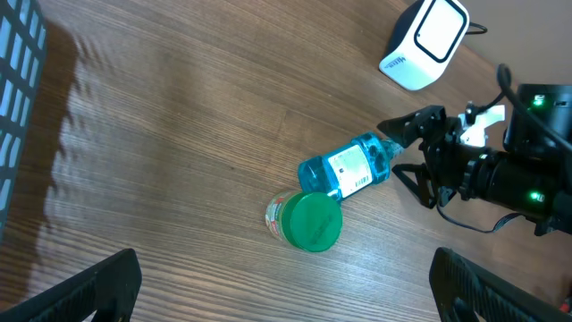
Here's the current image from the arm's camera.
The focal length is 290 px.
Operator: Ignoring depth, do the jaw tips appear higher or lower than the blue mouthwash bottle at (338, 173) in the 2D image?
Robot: lower
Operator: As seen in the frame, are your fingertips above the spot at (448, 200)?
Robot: no
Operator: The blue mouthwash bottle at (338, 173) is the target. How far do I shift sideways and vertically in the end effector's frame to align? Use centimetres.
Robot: right: 6.9 centimetres; down: 11.3 centimetres
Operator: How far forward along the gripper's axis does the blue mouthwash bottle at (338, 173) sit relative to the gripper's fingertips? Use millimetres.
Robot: 272 millimetres
